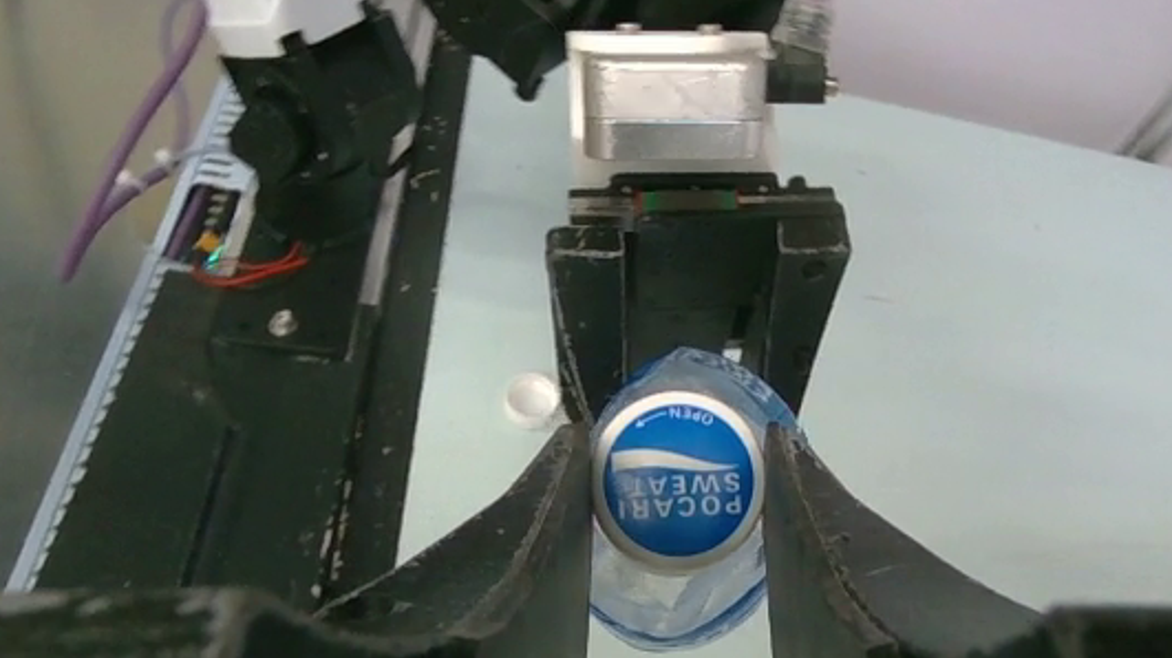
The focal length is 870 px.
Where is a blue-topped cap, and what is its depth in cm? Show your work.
Position in the image: (680, 471)
Edges: (678, 391), (678, 570)
Size in pixels = 570 - 391 = 179 px
Actual size ≈ 2.8 cm
Distance = focal length * actual size / size in pixels = 870 * 2.8 / 179 = 13.6 cm
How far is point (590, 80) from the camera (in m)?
0.197
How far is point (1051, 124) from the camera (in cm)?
90.5
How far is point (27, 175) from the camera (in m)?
0.500
